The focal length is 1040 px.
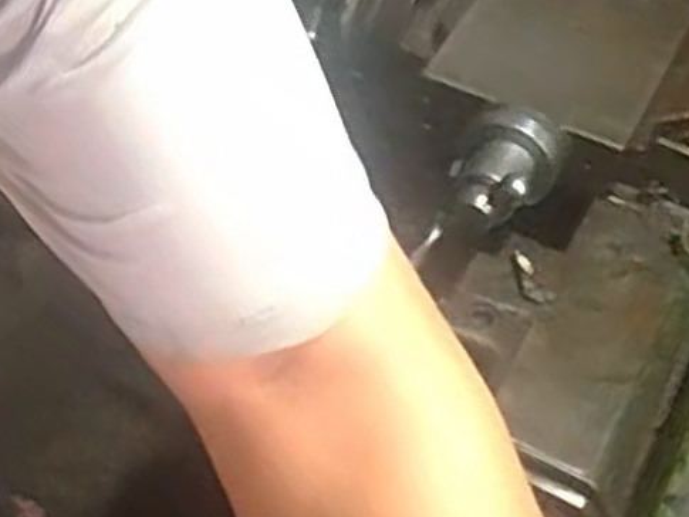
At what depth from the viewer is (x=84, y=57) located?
257mm

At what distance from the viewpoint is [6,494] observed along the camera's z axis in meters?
1.473

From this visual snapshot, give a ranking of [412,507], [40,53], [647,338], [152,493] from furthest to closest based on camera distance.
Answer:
[152,493], [647,338], [412,507], [40,53]

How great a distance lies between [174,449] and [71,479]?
15.5 centimetres

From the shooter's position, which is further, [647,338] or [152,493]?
[152,493]

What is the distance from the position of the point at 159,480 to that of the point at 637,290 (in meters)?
0.962

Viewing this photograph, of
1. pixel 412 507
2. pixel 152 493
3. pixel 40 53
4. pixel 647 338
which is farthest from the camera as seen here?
pixel 152 493

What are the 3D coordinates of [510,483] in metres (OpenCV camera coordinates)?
(0.051, 0.070, 0.324)

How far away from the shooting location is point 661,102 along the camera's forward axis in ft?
2.543

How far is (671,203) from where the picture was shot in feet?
2.584

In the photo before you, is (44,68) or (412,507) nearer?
(44,68)

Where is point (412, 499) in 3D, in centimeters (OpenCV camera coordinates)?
(2.0, 7.0, 30.3)

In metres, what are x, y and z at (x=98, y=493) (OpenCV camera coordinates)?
(-0.361, 0.345, 1.503)

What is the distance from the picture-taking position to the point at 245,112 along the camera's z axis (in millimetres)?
291

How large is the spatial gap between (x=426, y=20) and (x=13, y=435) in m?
0.947

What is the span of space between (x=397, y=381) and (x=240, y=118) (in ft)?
0.292

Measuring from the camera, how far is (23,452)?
150.3 cm

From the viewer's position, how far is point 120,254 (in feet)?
0.960

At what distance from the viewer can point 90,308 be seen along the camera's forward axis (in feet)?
5.129

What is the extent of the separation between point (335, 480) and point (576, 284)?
17.97 inches

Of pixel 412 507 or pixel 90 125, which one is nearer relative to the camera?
pixel 90 125

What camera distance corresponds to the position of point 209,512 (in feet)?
4.959

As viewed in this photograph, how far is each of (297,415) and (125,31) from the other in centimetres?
12.4
